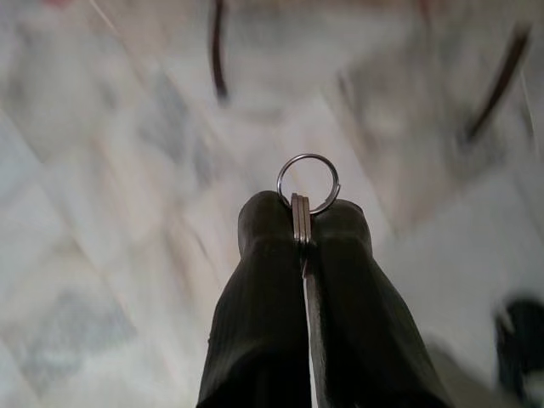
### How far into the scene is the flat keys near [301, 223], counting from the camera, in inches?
About 3 in

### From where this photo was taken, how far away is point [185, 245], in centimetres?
About 68 cm

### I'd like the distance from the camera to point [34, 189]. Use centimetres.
About 78 cm

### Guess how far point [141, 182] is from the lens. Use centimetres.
About 72 cm

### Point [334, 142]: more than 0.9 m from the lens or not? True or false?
False

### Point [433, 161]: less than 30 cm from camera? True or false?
False

